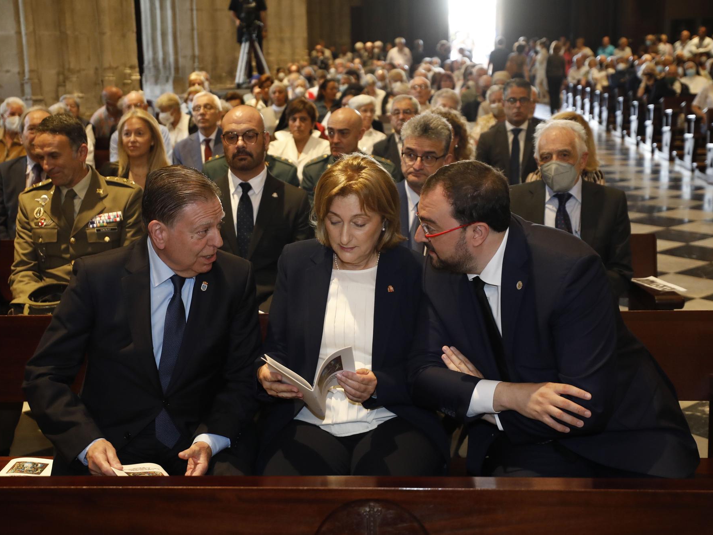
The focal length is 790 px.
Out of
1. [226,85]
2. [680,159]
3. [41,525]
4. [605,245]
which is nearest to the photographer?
[41,525]

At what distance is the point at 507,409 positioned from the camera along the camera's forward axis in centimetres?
254

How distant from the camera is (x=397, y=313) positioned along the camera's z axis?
9.49 ft

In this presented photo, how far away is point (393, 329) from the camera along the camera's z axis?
9.43ft

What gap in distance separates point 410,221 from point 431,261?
178 centimetres

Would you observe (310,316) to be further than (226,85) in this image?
No

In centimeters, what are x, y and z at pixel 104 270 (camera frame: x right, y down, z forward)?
(-87, 1, 272)

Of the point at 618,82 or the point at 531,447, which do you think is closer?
the point at 531,447

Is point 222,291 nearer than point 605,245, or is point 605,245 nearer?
point 222,291

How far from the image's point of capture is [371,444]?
2.76 metres

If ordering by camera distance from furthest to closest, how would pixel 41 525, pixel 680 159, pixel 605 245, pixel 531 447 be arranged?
pixel 680 159
pixel 605 245
pixel 531 447
pixel 41 525

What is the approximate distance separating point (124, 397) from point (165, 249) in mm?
529

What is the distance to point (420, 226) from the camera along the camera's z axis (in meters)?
2.72

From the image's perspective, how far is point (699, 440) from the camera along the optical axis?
13.3 ft

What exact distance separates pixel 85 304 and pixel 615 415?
5.89ft

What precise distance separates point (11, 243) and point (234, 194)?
1.38m

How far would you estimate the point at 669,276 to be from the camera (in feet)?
23.1

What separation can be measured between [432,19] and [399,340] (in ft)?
117

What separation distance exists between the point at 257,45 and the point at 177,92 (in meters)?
2.00

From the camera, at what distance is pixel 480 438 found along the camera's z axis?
2763 millimetres

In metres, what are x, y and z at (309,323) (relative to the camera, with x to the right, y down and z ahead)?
(-0.17, 0.20, 2.88)

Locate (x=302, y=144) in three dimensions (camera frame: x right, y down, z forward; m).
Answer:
(-0.47, -1.08, 6.91)
